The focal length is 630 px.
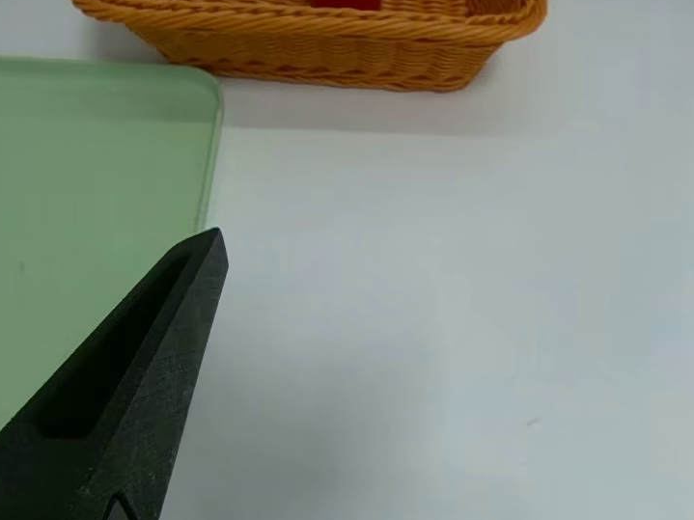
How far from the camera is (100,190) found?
16.52 inches

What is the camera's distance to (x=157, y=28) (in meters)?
0.403

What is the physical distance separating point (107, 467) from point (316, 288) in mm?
311

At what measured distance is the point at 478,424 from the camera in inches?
13.48

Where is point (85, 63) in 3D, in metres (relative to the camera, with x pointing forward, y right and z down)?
(0.460, -0.182, -0.138)

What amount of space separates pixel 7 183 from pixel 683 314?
1.435 ft

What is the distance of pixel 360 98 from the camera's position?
0.458 meters

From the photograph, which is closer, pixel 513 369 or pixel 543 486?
pixel 543 486

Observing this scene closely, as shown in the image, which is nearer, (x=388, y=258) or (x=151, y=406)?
(x=151, y=406)

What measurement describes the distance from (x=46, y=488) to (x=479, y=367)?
312 millimetres

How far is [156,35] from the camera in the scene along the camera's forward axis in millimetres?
415

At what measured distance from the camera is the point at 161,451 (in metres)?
0.092

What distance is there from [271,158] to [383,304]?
132mm

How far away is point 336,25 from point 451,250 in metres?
0.152

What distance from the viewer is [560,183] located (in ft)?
1.372

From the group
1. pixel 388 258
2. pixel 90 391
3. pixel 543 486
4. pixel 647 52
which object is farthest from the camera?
pixel 647 52

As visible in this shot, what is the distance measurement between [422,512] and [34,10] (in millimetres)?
464

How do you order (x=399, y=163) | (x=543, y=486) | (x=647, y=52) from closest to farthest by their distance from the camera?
(x=543, y=486) → (x=399, y=163) → (x=647, y=52)

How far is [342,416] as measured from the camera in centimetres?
34.8

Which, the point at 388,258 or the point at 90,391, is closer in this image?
the point at 90,391

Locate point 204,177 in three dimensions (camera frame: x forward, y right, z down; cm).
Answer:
(42.3, -9.2, -5.4)

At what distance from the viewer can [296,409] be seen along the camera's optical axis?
1.151 feet

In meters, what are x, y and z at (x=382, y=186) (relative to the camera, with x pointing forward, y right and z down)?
(0.421, 0.025, -0.049)
